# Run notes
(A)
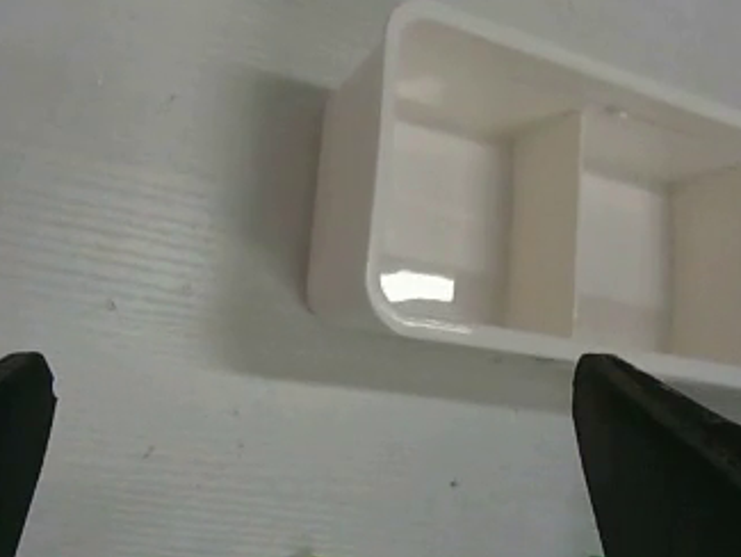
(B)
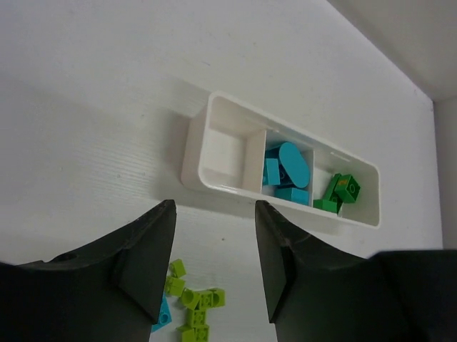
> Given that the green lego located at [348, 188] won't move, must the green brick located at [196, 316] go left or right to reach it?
Right.
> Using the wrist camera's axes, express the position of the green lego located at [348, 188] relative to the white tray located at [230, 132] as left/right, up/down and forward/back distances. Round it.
Right by 7 inches, down by 3 inches, forward by 3 inches.
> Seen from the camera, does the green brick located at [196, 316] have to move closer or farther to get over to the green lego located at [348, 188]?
Farther.
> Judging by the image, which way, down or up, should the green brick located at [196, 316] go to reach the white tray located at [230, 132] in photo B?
Up.
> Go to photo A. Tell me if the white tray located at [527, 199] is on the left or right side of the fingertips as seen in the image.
Right.
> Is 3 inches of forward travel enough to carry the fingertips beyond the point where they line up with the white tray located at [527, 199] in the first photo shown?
Nope.
